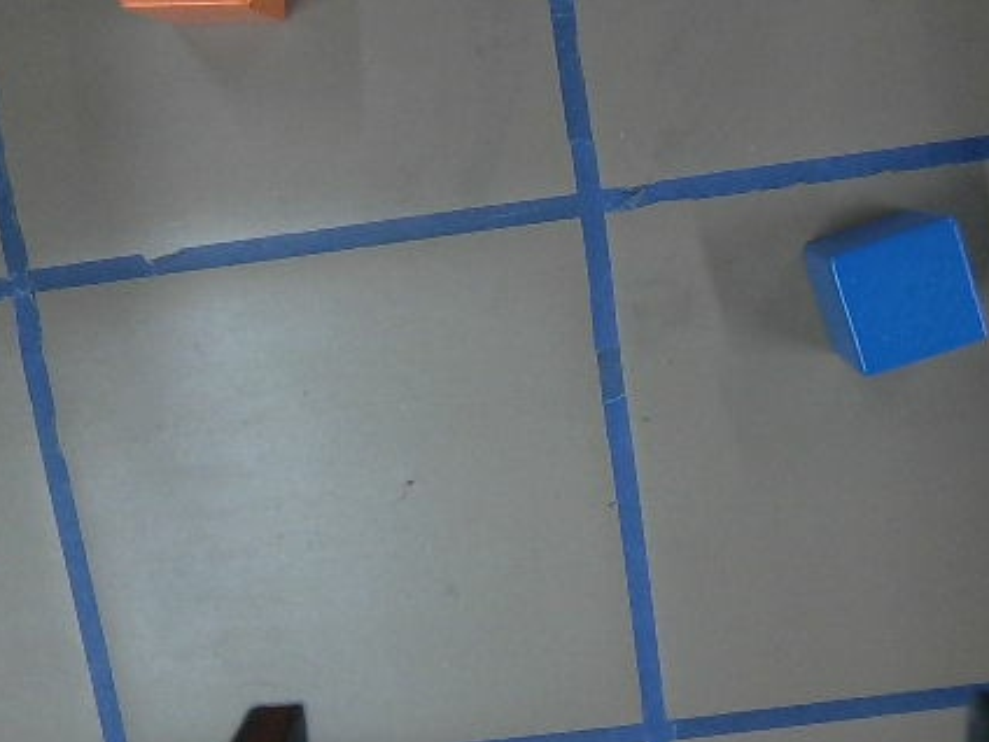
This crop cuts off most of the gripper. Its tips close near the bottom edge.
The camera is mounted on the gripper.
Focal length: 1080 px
Along the gripper's pointing direction, the blue block at (896, 285) lies ahead of the fingertips by 10 in.
Centering the tool tip on the blue block at (896, 285) calls for a sideways translation of 5 in right.
For the jaws to point directly at the blue block at (896, 285), the camera frame direction is up.
